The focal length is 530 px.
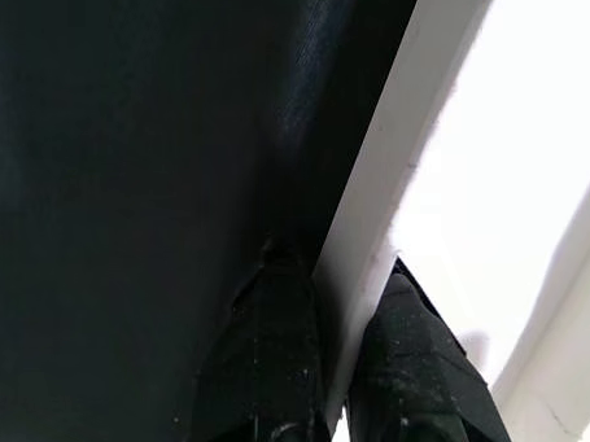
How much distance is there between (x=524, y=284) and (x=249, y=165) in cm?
6.6

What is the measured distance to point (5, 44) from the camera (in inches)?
3.56

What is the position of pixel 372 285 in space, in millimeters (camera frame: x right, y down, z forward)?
(10, 8, 70)

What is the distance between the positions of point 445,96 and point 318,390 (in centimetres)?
3.7

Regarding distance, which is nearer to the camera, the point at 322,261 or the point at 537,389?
the point at 322,261

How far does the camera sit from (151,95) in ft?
0.311

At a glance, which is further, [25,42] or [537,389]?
[537,389]

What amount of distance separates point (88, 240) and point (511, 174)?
0.281 ft

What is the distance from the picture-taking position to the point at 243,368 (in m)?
0.063

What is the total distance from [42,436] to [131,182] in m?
0.065

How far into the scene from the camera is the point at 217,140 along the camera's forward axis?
9.8cm

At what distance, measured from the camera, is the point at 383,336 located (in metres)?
0.069

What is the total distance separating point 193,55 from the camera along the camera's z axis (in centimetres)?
9.3

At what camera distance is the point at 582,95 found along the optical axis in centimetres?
10.4

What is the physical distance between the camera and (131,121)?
0.316ft

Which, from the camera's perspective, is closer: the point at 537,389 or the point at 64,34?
the point at 64,34

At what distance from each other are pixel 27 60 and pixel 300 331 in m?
0.069

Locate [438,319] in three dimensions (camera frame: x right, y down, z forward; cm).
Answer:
(2.0, 1.4, 7.4)

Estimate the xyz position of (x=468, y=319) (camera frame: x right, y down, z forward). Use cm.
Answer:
(3.8, 2.1, 11.7)

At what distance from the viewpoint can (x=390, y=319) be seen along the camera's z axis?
7.1cm
